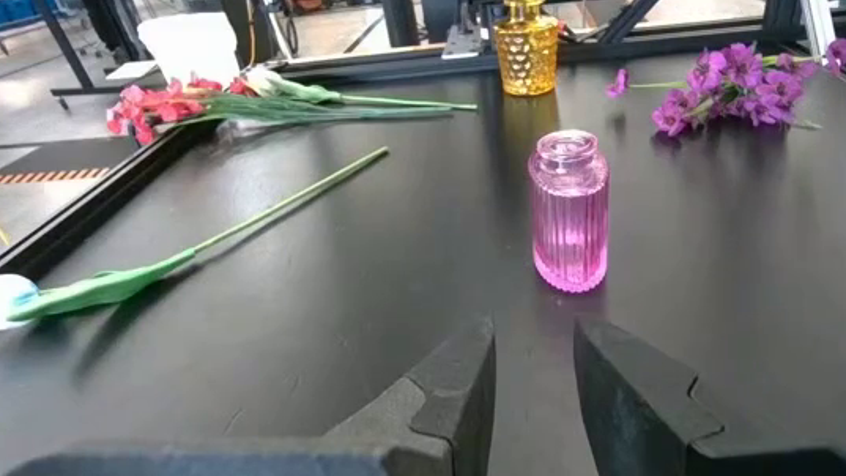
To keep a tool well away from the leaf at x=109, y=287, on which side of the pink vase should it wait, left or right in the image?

right

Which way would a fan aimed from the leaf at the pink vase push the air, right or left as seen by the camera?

right

